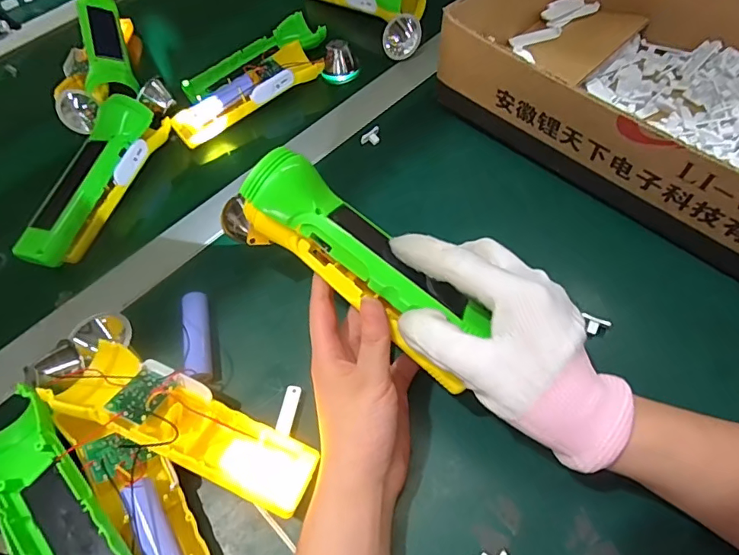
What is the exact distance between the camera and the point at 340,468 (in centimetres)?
24.6

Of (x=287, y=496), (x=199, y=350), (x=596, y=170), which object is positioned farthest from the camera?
(x=596, y=170)

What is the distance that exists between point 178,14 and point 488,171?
0.574 meters

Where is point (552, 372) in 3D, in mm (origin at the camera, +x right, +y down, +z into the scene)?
(87, 45, 224)

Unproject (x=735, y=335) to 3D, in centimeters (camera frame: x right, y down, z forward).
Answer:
(25.8, 4.0, 33.2)

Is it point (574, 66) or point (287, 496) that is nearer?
point (287, 496)

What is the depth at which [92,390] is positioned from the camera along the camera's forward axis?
0.305 meters

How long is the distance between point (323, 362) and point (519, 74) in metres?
0.262

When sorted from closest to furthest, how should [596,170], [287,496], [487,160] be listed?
[287,496]
[596,170]
[487,160]

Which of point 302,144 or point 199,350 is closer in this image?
point 199,350

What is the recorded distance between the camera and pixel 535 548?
0.265 meters

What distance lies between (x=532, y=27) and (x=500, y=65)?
174 millimetres

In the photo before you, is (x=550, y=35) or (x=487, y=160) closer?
(x=487, y=160)

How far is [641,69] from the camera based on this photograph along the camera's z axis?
457mm

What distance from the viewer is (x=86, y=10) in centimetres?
53.6

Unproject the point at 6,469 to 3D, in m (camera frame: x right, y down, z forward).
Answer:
(-0.208, 0.110, 0.270)

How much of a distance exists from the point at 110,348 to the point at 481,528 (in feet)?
0.838

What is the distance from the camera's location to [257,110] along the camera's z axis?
0.478 m

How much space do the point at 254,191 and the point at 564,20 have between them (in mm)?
412

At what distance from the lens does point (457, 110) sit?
17.46 inches

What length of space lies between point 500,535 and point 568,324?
0.130 m

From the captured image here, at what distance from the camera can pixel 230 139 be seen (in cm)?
48.5

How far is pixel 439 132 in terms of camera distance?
0.437 metres
